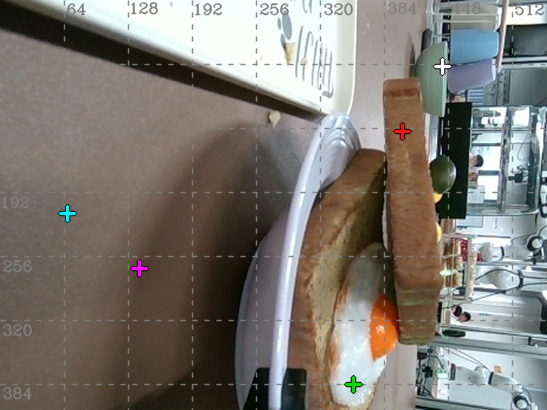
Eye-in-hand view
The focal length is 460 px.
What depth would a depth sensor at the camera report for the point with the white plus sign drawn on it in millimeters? approximately 785 millimetres
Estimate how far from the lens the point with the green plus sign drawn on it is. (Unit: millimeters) approximately 210 millimetres
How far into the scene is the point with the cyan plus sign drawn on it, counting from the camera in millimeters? approximately 112 millimetres
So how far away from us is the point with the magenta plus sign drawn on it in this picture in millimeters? approximately 137 millimetres
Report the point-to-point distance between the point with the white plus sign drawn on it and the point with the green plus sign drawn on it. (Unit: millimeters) approximately 706 millimetres
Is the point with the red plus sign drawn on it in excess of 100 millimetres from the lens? yes
